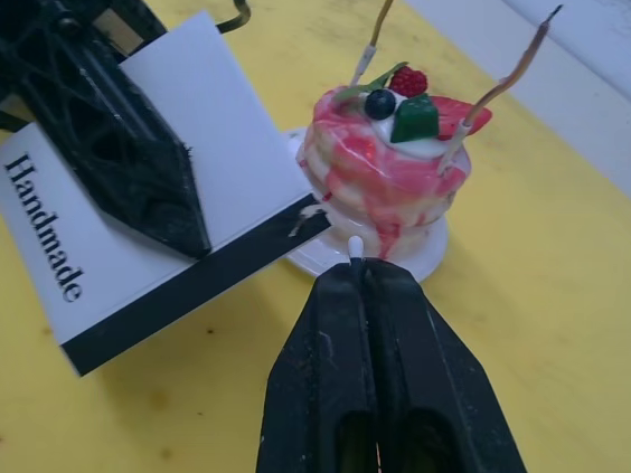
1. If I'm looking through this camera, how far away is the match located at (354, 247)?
109 millimeters.
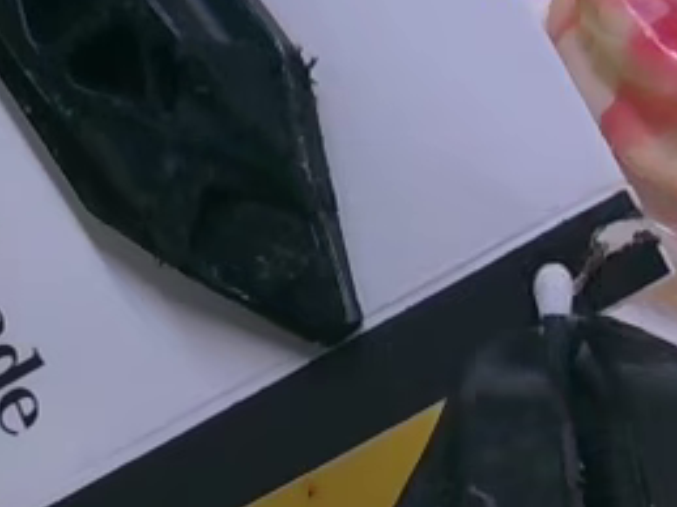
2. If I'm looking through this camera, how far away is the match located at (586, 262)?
107 millimeters.
